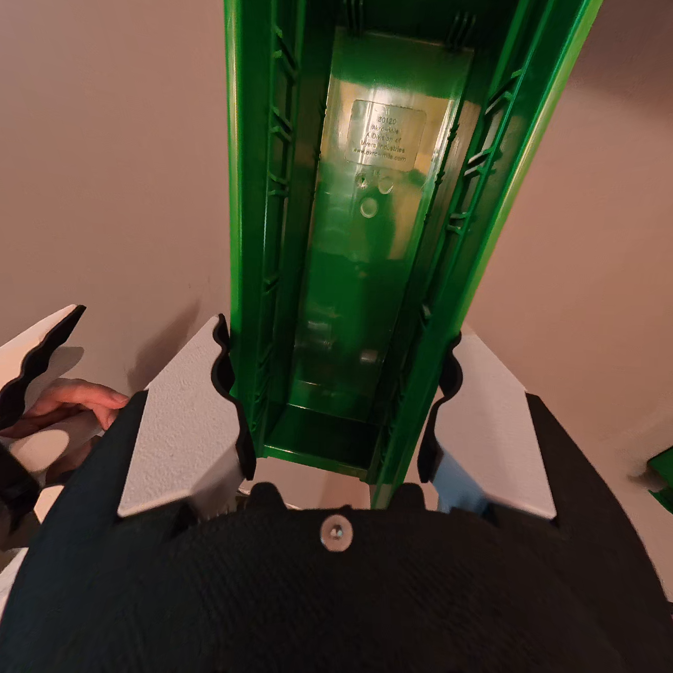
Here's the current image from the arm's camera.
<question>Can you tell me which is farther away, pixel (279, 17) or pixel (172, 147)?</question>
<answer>pixel (172, 147)</answer>
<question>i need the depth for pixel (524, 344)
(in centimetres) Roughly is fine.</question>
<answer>27</answer>
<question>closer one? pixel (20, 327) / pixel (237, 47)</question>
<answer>pixel (237, 47)</answer>
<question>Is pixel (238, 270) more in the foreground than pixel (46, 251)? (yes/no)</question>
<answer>Yes.</answer>
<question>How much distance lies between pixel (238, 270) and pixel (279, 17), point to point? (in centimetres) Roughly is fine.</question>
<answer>9</answer>
